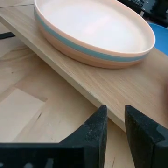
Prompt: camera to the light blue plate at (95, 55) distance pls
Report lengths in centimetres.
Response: Roughly 18.4cm from the viewpoint.

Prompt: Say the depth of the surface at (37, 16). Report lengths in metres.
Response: Estimated at 0.197m.

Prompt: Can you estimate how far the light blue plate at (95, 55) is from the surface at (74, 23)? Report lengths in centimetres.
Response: Somewhere around 7.7cm.

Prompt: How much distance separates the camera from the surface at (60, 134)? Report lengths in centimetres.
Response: The surface at (60, 134) sits about 17.7cm away.

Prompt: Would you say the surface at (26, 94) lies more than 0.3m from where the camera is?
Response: No.

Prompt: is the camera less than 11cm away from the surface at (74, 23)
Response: No.

